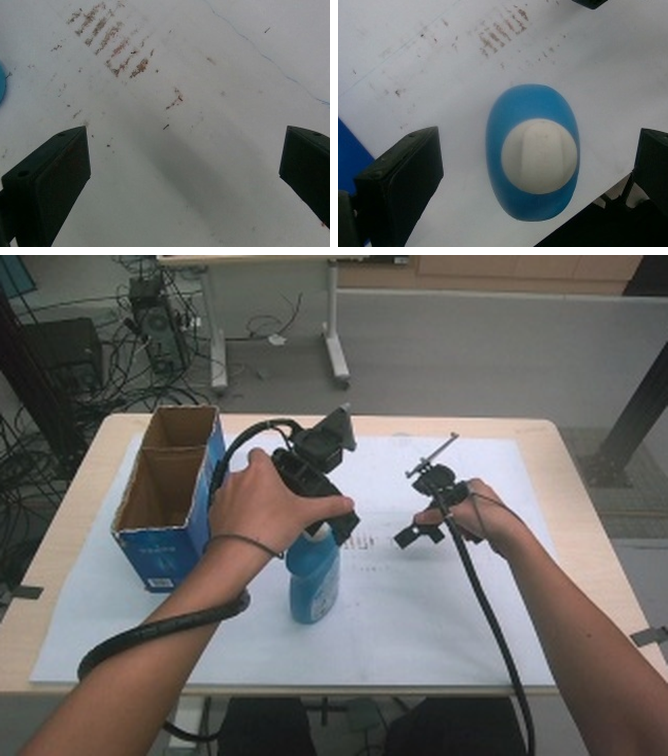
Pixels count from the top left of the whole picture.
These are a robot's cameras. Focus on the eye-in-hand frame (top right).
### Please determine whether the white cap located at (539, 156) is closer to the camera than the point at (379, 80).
yes

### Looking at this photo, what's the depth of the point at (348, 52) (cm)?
about 28.7 cm

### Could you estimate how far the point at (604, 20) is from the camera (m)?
about 0.274 m

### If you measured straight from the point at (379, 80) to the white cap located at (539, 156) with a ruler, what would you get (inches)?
about 10.5 in

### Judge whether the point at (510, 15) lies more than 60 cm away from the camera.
no

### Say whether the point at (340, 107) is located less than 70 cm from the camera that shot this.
yes

